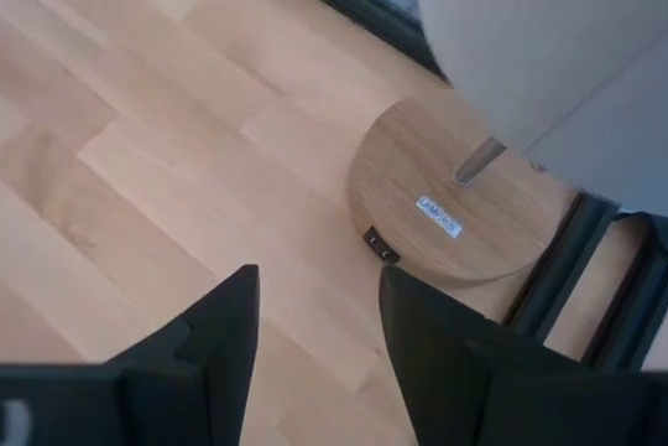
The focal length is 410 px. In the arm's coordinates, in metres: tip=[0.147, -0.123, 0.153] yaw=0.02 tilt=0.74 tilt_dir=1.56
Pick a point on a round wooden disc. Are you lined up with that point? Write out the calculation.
Round wooden disc: at (504, 209)
Going straight down, the gripper lands at: (296, 344)
Offset right in the picture: about 0.136 m
Offset up in the picture: about 0.081 m
Picture right, in the arm's axes = (cos(yaw), sin(yaw)) = (cos(0.02), sin(0.02)) = (1.000, 0.020)
Picture up, in the arm's axes = (-sin(yaw), cos(yaw)) = (-0.020, 1.000)
Move = offset right * picture right + offset up * picture up = 0.136 * (1.000, 0.020) + 0.081 * (-0.020, 1.000) = (0.134, 0.084) m
New position = tip + move = (0.147, -0.123) + (0.134, 0.084) = (0.281, -0.039) m
Distance to move = sqrt(0.134^2 + 0.084^2) = 0.158 m
Lined up (within 0.02 m)? 0.158 >= 0.02, so no
